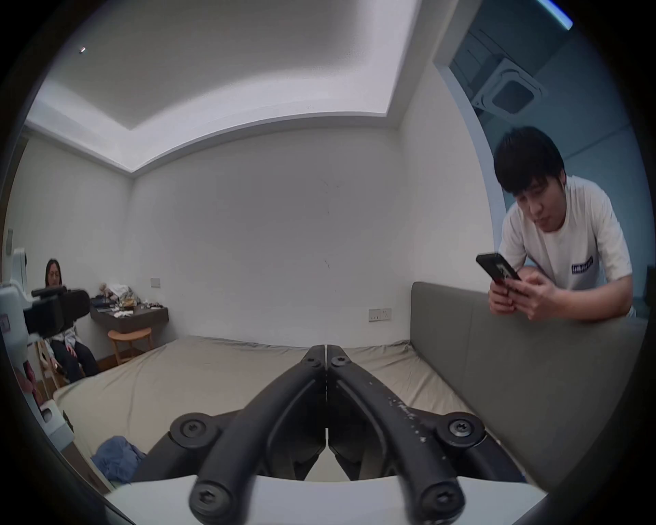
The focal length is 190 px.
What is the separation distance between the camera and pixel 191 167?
152.5cm

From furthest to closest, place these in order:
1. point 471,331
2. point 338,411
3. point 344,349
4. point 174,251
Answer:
point 174,251 → point 344,349 → point 471,331 → point 338,411

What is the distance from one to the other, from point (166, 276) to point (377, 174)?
2.189 meters

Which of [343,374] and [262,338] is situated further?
[262,338]

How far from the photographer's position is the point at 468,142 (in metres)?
0.619

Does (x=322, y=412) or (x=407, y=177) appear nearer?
(x=322, y=412)

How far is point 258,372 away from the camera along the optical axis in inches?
39.72

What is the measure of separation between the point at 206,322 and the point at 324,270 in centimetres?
116.0

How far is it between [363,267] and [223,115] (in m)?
2.078

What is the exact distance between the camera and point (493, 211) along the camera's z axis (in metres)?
0.565

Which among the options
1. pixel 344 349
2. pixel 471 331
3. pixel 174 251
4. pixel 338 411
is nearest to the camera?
pixel 338 411

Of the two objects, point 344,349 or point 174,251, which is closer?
point 344,349

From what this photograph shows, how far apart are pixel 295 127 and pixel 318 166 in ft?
1.568

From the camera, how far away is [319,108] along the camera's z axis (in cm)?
139.7

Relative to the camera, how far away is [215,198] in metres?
1.496

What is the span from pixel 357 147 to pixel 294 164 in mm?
557

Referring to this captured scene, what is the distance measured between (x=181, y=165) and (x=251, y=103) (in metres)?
1.006

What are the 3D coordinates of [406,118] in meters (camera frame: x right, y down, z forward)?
(0.645, -1.189, 1.214)

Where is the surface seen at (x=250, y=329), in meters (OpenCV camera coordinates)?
(-0.633, 0.541, 1.447)

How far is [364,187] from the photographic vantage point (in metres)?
1.441

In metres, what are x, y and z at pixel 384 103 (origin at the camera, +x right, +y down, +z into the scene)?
(0.530, -1.496, 1.366)

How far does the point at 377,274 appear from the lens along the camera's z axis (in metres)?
1.419

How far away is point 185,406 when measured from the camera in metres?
0.565
